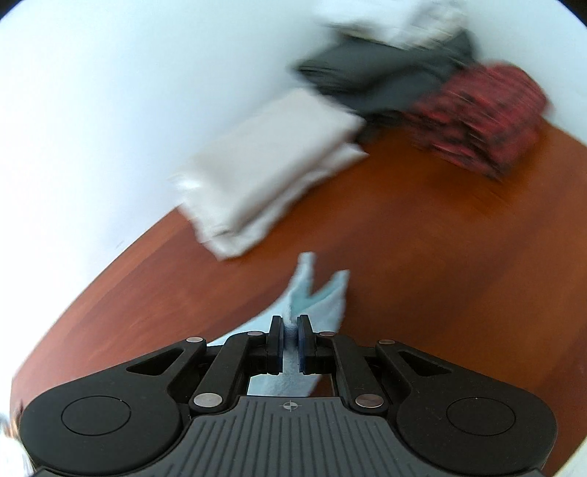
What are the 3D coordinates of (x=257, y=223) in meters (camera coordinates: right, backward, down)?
(-0.051, -0.375, -0.045)

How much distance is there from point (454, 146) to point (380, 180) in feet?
0.41

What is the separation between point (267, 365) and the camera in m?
0.09

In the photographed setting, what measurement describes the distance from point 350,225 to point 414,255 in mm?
100

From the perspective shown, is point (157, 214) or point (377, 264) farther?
point (157, 214)

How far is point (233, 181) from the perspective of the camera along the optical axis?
1.279 feet

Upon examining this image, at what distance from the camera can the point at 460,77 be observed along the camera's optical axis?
0.29 m

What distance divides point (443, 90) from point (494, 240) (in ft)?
0.73

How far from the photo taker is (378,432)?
4.5 cm

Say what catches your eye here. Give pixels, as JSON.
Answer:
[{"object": "towel", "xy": [323, 297]}]

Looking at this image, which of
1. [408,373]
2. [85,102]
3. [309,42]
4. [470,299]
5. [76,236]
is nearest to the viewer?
[408,373]

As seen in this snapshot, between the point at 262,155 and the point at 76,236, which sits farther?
the point at 76,236

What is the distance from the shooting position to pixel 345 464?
1.49 inches

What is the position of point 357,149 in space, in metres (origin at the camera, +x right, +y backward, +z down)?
(0.095, -0.384, -0.161)

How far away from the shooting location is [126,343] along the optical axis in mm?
422

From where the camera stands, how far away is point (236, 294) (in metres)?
0.38

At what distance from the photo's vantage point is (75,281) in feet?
1.82

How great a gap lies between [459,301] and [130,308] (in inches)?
21.72
